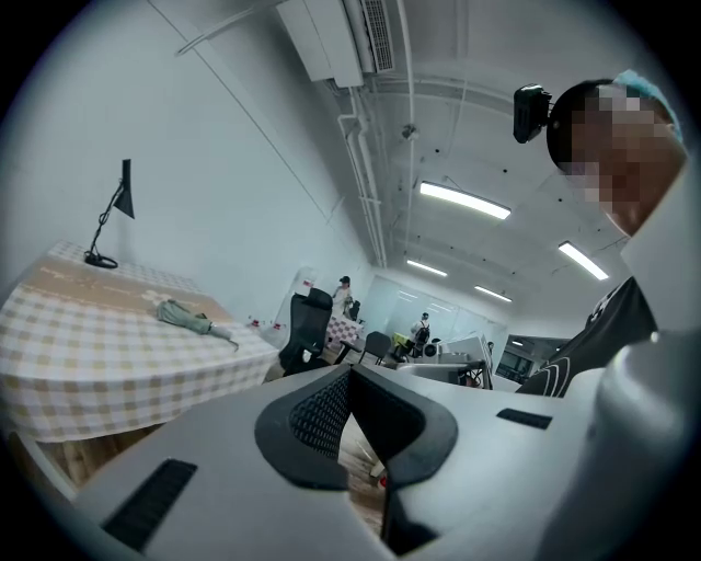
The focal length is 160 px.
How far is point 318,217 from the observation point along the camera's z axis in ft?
7.463

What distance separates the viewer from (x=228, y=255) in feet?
4.260

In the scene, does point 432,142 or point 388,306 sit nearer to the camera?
point 432,142

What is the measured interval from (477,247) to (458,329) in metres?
2.450

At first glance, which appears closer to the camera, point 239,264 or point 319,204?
point 239,264

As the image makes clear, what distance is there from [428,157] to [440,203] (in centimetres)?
112.2

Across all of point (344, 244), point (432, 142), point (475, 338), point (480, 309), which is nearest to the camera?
point (475, 338)

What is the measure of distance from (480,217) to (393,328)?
3.639 meters

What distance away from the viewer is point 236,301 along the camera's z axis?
151.2 centimetres

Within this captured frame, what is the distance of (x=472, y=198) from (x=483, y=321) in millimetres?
4385

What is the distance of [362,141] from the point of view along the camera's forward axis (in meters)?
1.529

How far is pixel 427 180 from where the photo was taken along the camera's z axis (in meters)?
2.458

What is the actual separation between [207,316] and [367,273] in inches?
184.35

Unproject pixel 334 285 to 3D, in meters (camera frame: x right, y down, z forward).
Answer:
(-0.328, 0.100, 3.500)

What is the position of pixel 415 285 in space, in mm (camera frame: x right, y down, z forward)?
(2039, 147, 4937)

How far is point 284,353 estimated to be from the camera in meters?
1.250

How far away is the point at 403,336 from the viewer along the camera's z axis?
4.139m

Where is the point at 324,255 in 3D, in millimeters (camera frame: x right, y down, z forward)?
(-430, -425, 2780)

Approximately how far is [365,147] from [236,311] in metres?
2.328

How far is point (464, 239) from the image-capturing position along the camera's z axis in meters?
3.577

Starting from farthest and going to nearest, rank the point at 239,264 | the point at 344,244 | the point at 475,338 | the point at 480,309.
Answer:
the point at 480,309 → the point at 344,244 → the point at 239,264 → the point at 475,338

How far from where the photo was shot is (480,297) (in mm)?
4420
